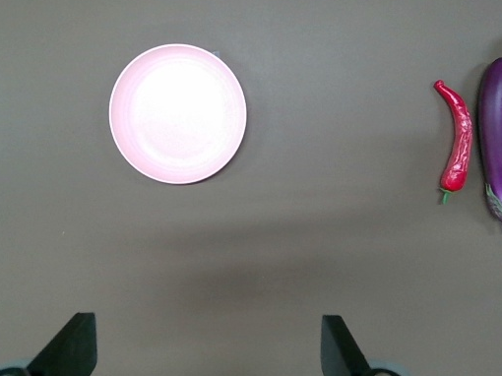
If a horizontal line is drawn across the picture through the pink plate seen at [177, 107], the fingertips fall below it.
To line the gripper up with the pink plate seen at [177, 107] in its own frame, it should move 7 centimeters left and 13 centimeters up.
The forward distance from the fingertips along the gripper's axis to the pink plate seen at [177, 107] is 41 centimeters.
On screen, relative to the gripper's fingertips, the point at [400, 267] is higher.
